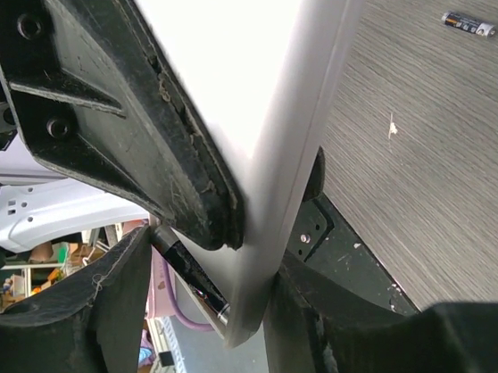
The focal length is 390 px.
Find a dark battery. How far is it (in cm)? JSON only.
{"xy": [456, 20], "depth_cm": 29.1}
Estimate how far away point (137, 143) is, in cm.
8.7
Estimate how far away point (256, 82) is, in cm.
6.3
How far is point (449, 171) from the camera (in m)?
0.301
